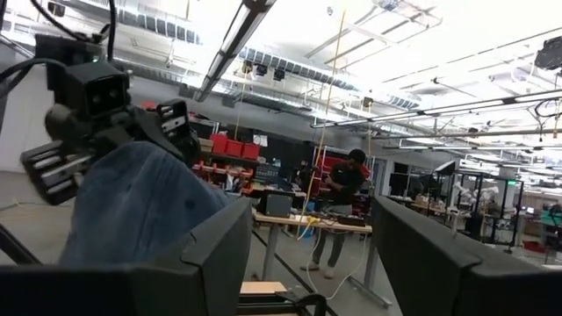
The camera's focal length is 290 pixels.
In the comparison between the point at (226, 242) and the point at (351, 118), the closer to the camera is the point at (226, 242).
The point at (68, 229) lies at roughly 3.24 m from the camera.
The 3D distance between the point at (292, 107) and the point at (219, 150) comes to 3.37 m.
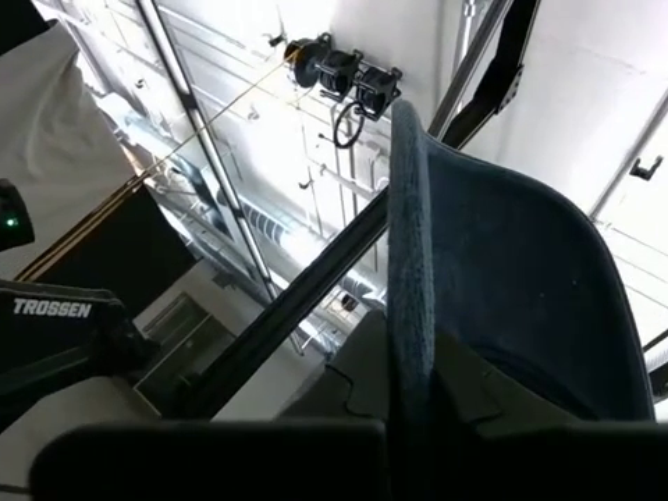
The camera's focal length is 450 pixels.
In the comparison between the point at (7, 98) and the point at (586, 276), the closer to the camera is the point at (586, 276).
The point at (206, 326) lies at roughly 5.78 m from the camera.
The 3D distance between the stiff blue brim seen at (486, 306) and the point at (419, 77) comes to 2.54 m.
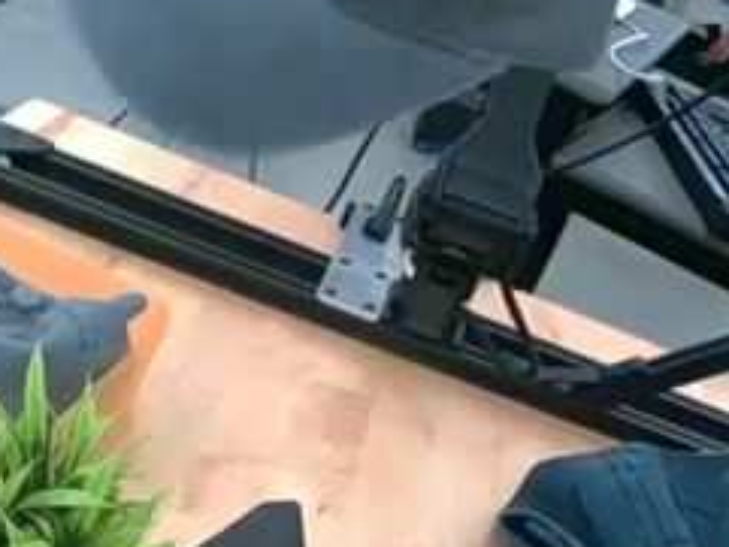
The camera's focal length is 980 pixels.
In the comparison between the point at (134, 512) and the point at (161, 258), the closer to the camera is the point at (134, 512).
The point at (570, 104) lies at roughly 1.06 m from the camera.
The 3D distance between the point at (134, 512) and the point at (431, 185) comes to 0.40 m.
